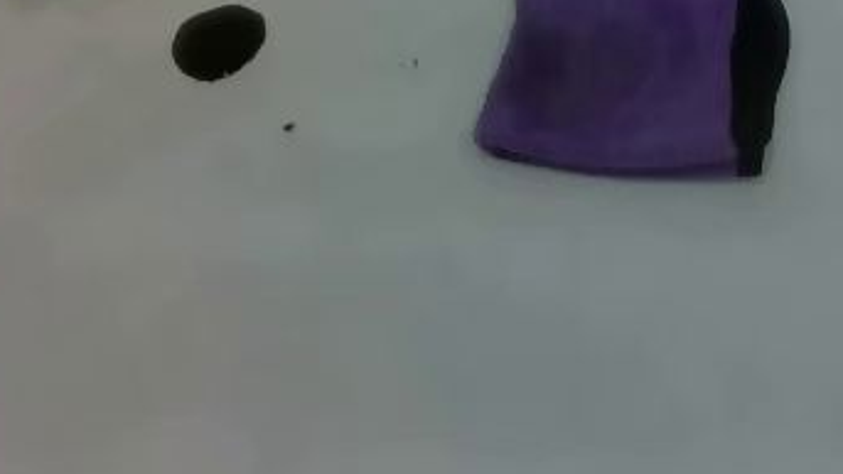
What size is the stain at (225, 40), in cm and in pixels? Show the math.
Real span ≈ 3.8 cm
Opposite edges: (173, 58), (264, 28)
Span in the image = √((264 − 173)² + (58 − 28)²) = 96 px
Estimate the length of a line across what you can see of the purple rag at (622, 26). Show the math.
Real span ≈ 10.9 cm
Opposite edges: (516, 16), (788, 42)
Span in the image = √((788 − 516)² + (42 − 16)²) = 273 px
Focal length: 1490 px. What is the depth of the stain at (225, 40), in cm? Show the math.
Distance = focal length × real span / span in the image = 1490 × 3.8 / 96 = 59.0 cm
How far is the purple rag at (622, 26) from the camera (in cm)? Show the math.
Distance = focal length × real span / span in the image = 1490 × 10.9 / 273 = 59.5 cm
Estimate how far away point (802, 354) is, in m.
0.526
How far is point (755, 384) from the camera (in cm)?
52.1
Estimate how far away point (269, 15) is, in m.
0.614
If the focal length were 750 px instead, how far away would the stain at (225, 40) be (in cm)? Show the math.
Distance = focal length × real span / span in the image = 750 × 3.8 / 96 = 29.7 cm
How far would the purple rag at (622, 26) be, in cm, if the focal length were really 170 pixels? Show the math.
Distance = focal length × real span / span in the image = 170 × 10.9 / 273 = 6.8 cm
